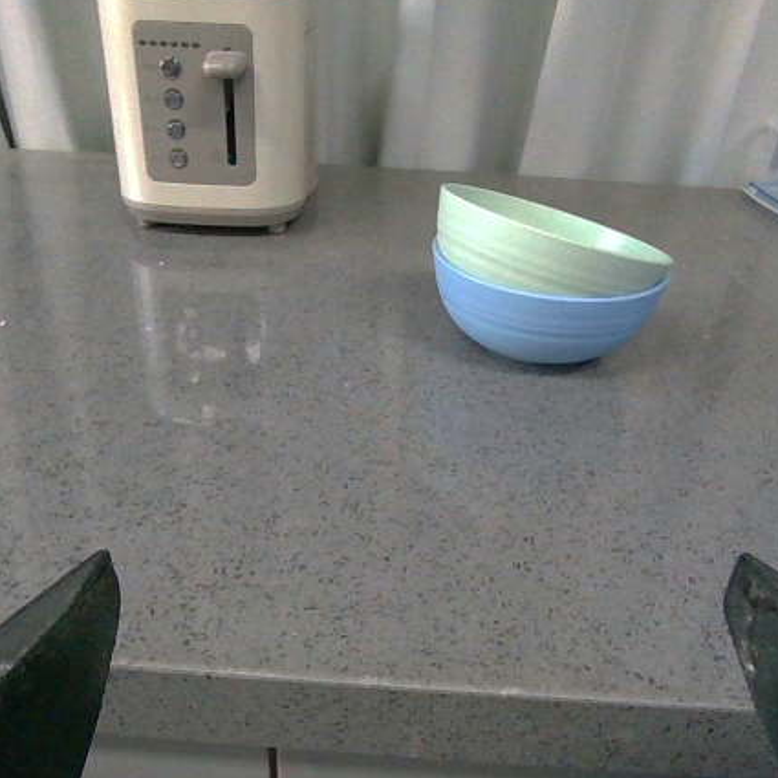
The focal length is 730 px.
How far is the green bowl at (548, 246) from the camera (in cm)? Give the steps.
Physical size ≈ 12.1 cm
Edge pixels: (437, 220), (653, 285)
Size in the image = sqrt((653 - 437)^2 + (285 - 220)^2) = 226 px
Distance = focal length * physical size / size in the image = 730 * 12.1 / 226 = 39.1 cm
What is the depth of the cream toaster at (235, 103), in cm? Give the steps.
Physical size ≈ 15.0 cm
Edge pixels: (110, 103), (313, 103)
Size in the image = 313 - 110 = 203 px
Distance = focal length * physical size / size in the image = 730 * 15.0 / 203 = 53.9 cm
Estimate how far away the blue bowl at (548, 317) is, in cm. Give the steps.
Physical size ≈ 11.1 cm
Edge pixels: (441, 297), (643, 325)
Size in the image = sqrt((643 - 441)^2 + (325 - 297)^2) = 204 px
Distance = focal length * physical size / size in the image = 730 * 11.1 / 204 = 39.7 cm
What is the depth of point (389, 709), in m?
0.241
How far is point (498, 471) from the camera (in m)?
0.334
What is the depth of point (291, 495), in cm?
31.4
